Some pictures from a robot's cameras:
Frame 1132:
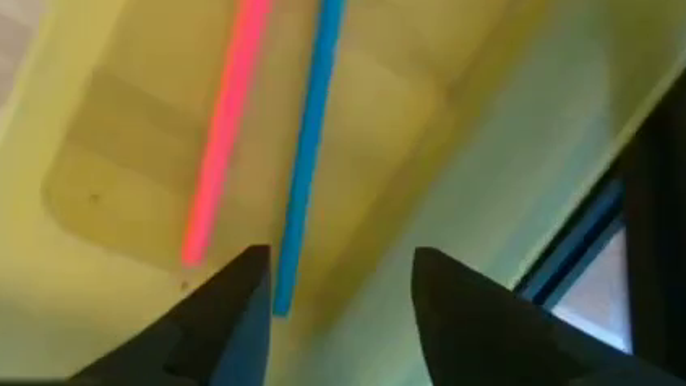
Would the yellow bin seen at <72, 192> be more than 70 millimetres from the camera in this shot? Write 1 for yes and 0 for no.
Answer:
1
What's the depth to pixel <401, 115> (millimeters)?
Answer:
186 millimetres.
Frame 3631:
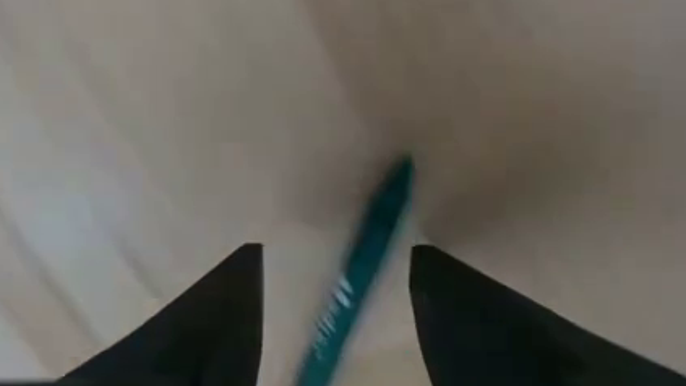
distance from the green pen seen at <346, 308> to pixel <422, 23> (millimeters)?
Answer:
66 millimetres.
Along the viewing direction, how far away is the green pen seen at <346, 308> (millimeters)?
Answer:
125 millimetres.
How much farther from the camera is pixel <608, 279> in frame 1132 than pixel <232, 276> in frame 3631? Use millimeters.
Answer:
173 millimetres.
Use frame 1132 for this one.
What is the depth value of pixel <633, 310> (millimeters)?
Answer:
115 millimetres.
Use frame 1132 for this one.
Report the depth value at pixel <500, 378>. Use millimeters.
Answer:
72 millimetres.
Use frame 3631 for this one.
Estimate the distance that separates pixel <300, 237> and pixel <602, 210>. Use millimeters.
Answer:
62 millimetres.
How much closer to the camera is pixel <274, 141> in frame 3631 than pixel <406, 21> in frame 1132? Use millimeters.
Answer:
59 millimetres.
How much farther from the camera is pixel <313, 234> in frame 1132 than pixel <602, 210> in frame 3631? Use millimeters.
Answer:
93 millimetres.
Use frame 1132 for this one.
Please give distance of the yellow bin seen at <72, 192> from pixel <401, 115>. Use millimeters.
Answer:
115 millimetres.
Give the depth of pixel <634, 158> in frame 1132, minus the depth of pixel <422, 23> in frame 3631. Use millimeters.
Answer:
30 millimetres.
